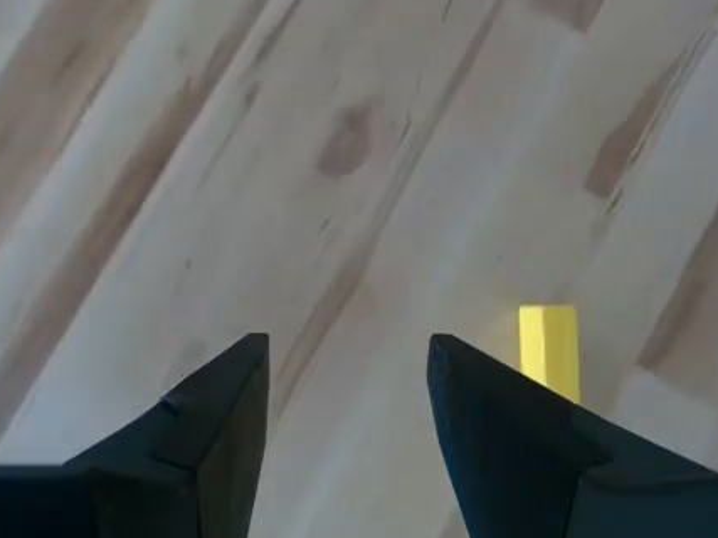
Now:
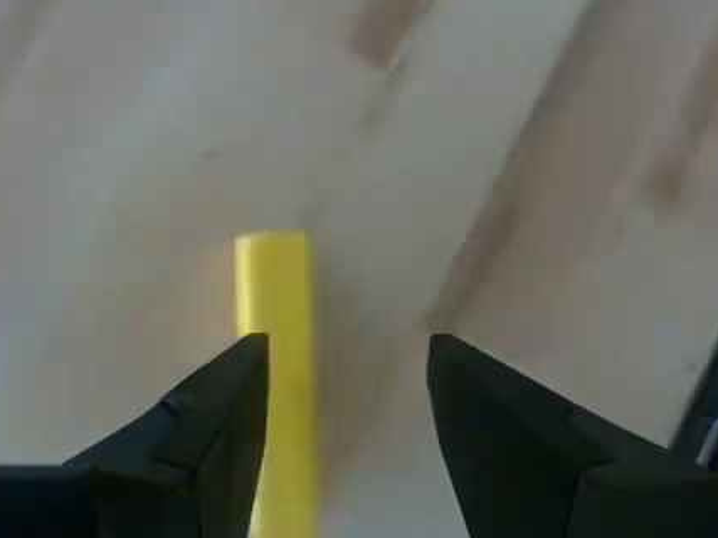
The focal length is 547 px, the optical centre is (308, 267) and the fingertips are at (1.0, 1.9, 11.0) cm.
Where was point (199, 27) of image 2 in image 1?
[494, 183]
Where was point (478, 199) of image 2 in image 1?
[675, 276]
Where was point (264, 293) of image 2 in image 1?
[550, 343]
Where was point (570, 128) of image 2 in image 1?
out of view
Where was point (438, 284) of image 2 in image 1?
[647, 335]
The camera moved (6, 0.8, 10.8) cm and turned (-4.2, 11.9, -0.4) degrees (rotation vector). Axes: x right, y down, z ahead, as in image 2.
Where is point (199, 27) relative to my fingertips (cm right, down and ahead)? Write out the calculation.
In image 1: (494, 183)
Lens distortion: small
With the camera's turn undone = (494, 183) rotated by (4.2, -11.9, 0.4) degrees = (376, 147)
Shift in x = 376 − 199 = 177 px
Pixels from centre = 376 − 308 = 68 px
Depth = (focal length × move right − pixels from centre × move ahead) / shift = (547 × 6 − 68 × 10.8) / 177 = (3282 − 734.4) / 177 = 2547.6 / 177 = 14.4 cm
Right of the camera = (x − centre x) × depth / focal length = (199 − 308) × 14.4 / 547 = -2.9 cm
Down from the camera = (y − centre y) × depth / focal length = (27 − 267) × 14.4 / 547 = -6.3 cm
Offset = (right, down, depth) − fingertips = (-2.9, -6.3, 14.4) − (1.0, 1.9, 11.0) = (-3.9, -8.2, 3.4) cm
Between the fingers? no
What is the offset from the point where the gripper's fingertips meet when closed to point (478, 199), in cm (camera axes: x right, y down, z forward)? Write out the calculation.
In image 1: (675, 276)
Lens distortion: too large to triangulate
Estimated depth ≈ 15.7 cm
Right of the camera = (x − centre x) × depth / focal length = (478 − 308) × 15.7 / 547 = 4.9 cm
Down from the camera = (y − centre y) × depth / focal length = (199 − 267) × 15.7 / 547 = -2.0 cm
Offset = (right, down, depth) − fingertips = (4.9, -2.0, 15.7) − (1.0, 1.9, 11.0) = (3.9, -3.9, 4.7) cm
Between the fingers? no
